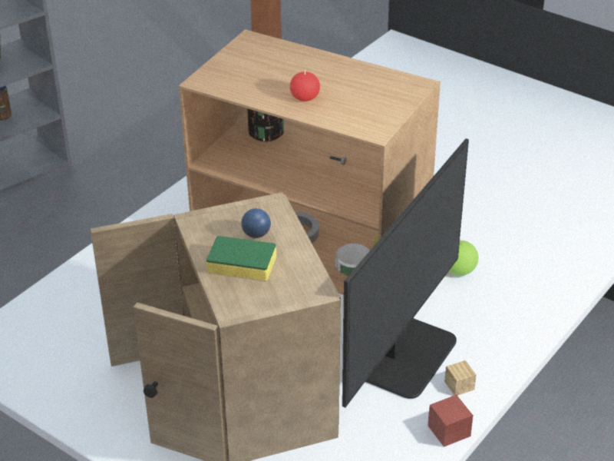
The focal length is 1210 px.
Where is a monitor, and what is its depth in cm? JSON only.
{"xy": [402, 290], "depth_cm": 242.7}
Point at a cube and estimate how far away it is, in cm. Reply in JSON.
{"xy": [450, 420], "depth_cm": 234.7}
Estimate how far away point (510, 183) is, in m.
3.062
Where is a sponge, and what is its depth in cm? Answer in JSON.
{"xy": [241, 257], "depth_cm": 221.7}
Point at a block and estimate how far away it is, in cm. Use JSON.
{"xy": [460, 378], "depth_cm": 245.9}
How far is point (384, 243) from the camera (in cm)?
225.3
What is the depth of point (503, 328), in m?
2.642
